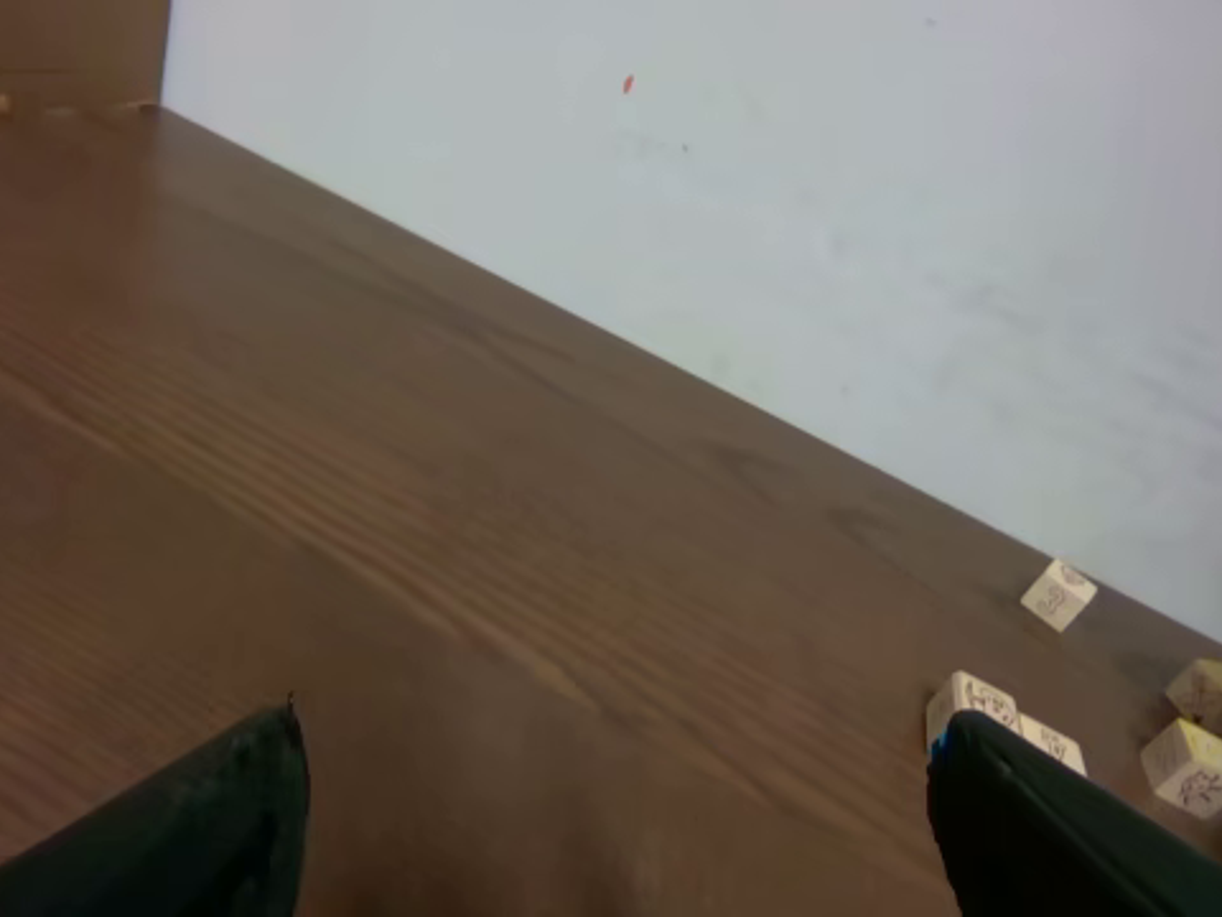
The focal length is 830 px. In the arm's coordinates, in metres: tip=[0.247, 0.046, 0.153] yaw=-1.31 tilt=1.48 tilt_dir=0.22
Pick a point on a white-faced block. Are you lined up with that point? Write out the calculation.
White-faced block: at (1190, 762)
Spot straight below the gripper: below the picture
Gap right in the picture ≈ 0.364 m
Gap up in the picture ≈ 0.206 m
Picture right, in the arm's axes = (cos(yaw), sin(yaw)) = (cos(-1.31), sin(-1.31)) = (0.258, -0.966)
Picture up, in the arm's axes = (-sin(yaw), cos(yaw)) = (0.966, 0.258)
Move = gap right * picture right + gap up * picture up = 0.364 * (0.258, -0.966) + 0.206 * (0.966, 0.258) = (0.293, -0.298) m
Goal = tip + move = (0.247, 0.046) + (0.293, -0.298) = (0.540, -0.252) m
Length of the move = sqrt(0.293^2 + (-0.298)^2) = 0.418 m
Lined up (within 0.02 m)? 0.418 >= 0.02, so no
